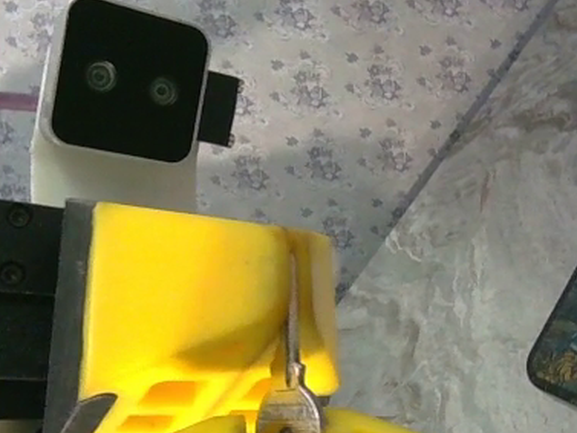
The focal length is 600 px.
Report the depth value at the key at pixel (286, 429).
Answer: 9 centimetres
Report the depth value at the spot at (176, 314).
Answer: 9 centimetres
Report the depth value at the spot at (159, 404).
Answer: 10 centimetres
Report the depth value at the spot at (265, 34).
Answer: 66 centimetres
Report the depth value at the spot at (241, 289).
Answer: 9 centimetres
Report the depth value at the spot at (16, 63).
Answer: 62 centimetres
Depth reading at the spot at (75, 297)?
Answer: 11 centimetres
